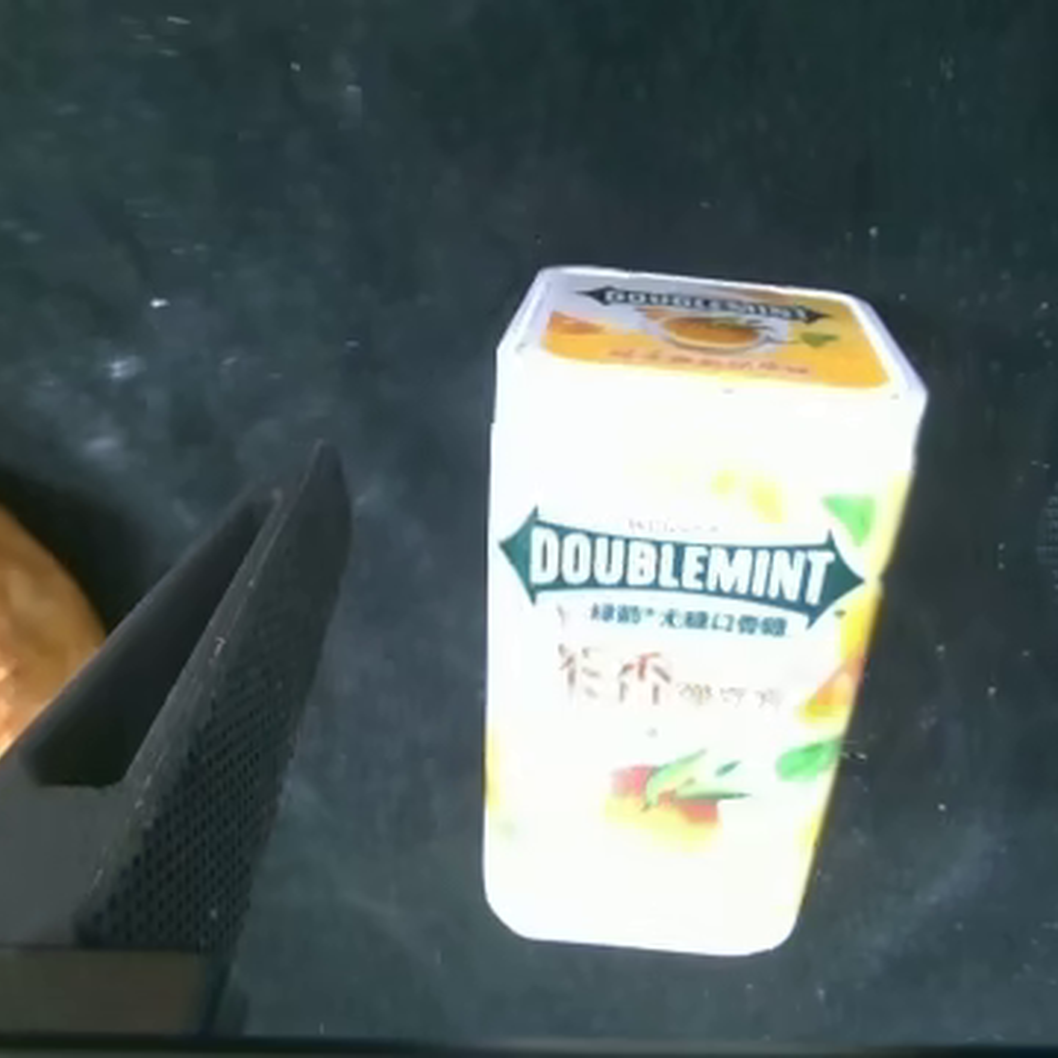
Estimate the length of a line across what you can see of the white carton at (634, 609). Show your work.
Real size ~ 3.8 cm
Edge pixels: (488, 596), (871, 630)
Size in the image = sqrt((871 - 488)**2 + (630 - 596)**2) = 385 px
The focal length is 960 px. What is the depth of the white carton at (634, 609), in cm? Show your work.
Distance = focal length * real size / size in the image = 960 * 3.8 / 385 = 9.5 cm
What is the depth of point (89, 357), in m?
0.129
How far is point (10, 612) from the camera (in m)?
0.130
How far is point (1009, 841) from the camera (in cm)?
16.2
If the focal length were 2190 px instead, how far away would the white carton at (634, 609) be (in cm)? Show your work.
Distance = focal length * real size / size in the image = 2190 * 3.8 / 385 = 21.6 cm
